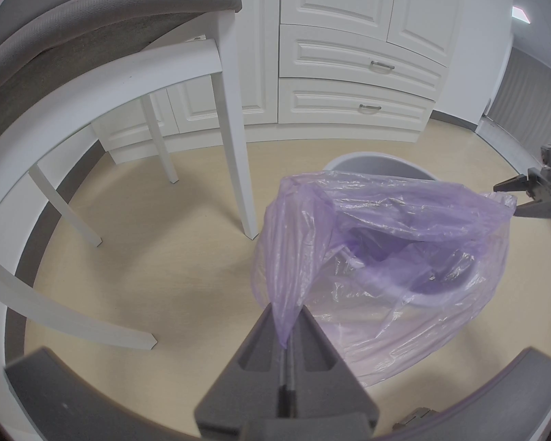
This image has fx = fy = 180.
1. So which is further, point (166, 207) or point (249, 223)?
Point (166, 207).
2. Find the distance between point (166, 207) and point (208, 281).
0.290 meters.
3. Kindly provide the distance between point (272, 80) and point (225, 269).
0.618 meters.
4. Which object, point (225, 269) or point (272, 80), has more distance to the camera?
Point (272, 80).
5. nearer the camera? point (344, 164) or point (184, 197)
Point (344, 164).
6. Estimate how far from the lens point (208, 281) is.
0.366 meters.
